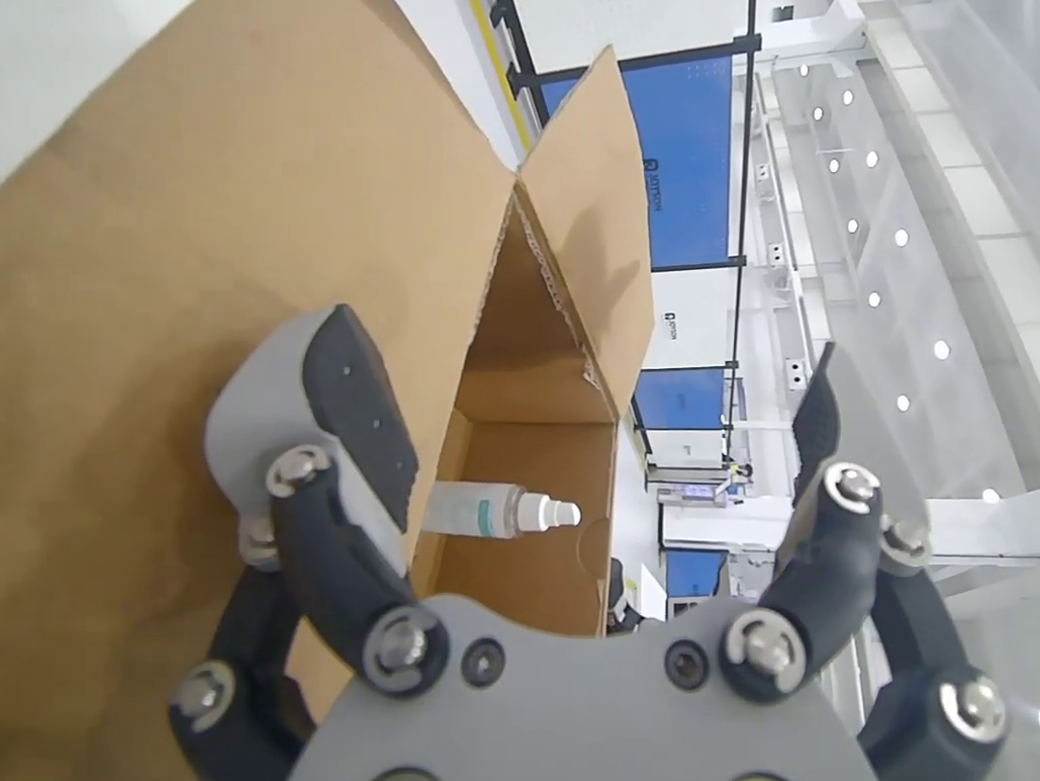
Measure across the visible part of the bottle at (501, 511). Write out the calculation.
Physical size ≈ 4.0 cm
Edge pixels: (500, 539), (504, 484)
Apparent size = √((504 - 500)² + (539 - 484)²) = 55 px
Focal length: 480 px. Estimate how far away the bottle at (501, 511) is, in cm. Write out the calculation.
Depth = focal length · physical size / apparent size = 480 · 4.0 / 55 = 34.9 cm
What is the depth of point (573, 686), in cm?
5.7
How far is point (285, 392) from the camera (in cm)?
8.1
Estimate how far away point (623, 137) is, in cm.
31.8
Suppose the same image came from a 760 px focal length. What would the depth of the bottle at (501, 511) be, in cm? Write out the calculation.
Depth = focal length · physical size / apparent size = 760 · 4.0 / 55 = 55.3 cm
